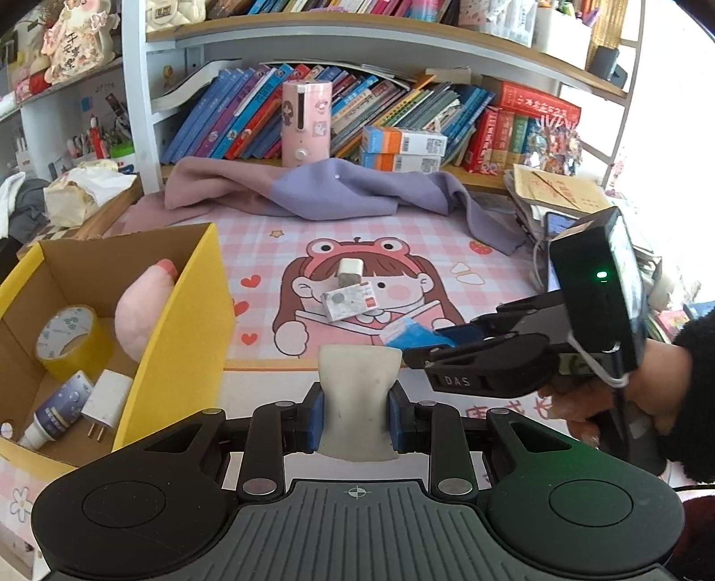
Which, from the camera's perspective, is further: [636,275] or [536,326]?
[536,326]

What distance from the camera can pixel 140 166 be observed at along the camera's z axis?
18.87 inches

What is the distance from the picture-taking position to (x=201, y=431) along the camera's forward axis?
79mm

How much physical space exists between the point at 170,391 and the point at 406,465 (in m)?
0.180

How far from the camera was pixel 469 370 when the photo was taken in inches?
7.07

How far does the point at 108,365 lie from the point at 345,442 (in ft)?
0.947

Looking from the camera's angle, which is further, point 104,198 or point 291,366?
point 104,198

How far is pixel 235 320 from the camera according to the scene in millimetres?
337

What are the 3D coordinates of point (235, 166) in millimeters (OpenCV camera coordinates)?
(-191, -219, 458)

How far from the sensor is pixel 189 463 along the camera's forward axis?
6.3 cm

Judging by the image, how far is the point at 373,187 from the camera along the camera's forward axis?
0.501 m

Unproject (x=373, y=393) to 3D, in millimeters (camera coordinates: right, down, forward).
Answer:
(6, 33, 129)

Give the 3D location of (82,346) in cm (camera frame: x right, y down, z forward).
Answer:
(-26.5, 3.6, 23.5)

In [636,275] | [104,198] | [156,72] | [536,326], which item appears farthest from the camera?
[156,72]

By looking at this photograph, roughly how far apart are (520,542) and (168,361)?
0.197 m

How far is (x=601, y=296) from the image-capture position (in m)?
0.123

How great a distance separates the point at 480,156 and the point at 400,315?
449 mm

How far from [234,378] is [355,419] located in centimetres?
19.6

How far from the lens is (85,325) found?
0.827ft

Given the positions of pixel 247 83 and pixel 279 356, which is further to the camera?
pixel 247 83

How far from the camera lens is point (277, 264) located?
410mm

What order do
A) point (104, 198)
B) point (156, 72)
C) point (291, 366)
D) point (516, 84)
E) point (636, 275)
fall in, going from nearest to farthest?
point (636, 275), point (291, 366), point (104, 198), point (156, 72), point (516, 84)

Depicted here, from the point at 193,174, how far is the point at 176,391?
1.368 ft
